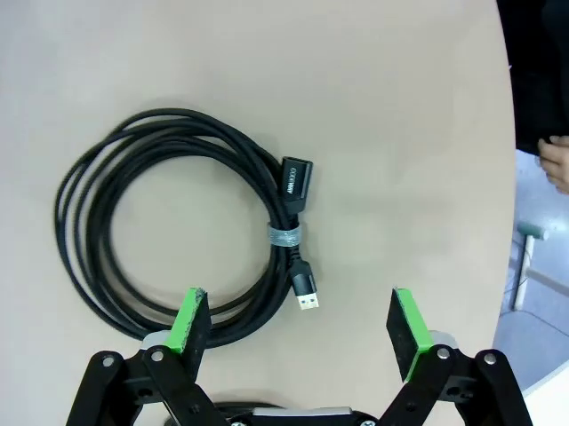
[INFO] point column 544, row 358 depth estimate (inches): 60.5
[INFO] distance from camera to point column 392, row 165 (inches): 8.4
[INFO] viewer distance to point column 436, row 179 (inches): 8.7
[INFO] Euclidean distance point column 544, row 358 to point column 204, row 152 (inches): 97.4
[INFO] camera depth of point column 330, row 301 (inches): 8.9
